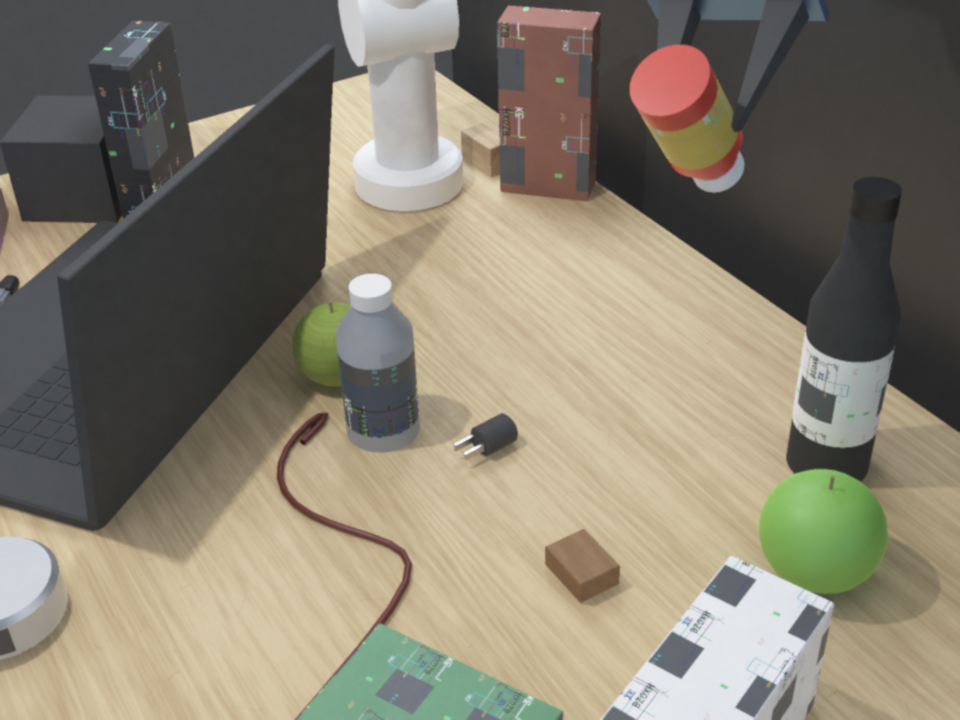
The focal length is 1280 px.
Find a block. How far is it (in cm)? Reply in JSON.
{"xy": [481, 148], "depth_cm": 129.7}
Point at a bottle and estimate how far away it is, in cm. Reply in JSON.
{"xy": [849, 342], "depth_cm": 84.9}
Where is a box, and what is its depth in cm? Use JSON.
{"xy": [548, 101], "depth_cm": 120.6}
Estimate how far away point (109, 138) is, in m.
1.18
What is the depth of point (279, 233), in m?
1.04
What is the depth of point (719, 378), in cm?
103.3
